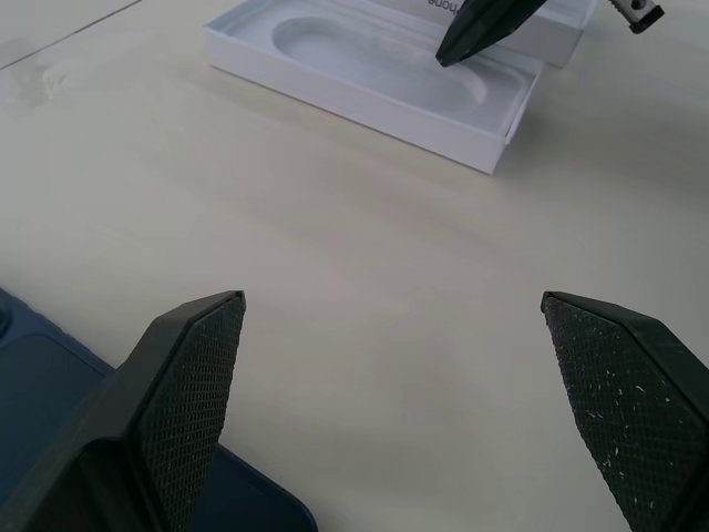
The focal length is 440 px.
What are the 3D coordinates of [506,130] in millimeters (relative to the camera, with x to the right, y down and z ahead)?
(84, -76, 241)

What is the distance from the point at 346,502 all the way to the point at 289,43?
25.9 cm

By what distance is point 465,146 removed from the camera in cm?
21.6

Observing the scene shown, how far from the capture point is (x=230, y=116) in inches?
9.08

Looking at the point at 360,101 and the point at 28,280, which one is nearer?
the point at 28,280

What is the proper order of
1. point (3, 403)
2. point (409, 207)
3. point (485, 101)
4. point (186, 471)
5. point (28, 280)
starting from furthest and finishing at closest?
point (485, 101) → point (409, 207) → point (28, 280) → point (3, 403) → point (186, 471)

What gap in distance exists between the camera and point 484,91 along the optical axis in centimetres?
26.3

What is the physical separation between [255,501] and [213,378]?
5.6cm

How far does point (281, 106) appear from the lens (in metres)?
0.240

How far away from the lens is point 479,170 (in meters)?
0.224

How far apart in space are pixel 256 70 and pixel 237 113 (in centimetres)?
3.1

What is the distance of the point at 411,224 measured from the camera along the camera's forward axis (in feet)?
0.647

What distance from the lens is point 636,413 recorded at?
69 mm

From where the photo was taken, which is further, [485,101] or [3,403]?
[485,101]

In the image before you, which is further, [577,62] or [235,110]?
[577,62]

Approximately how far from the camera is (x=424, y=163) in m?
0.224

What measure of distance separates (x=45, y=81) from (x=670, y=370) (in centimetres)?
30.2

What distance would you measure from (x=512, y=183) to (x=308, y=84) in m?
0.119

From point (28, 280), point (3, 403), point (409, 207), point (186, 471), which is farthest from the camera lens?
point (409, 207)

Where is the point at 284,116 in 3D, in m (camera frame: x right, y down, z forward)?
(-0.038, -0.081, 0.235)

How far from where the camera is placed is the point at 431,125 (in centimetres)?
21.5

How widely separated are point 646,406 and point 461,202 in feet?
0.501

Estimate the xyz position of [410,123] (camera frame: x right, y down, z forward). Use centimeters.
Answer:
(2.8, -7.3, 22.0)
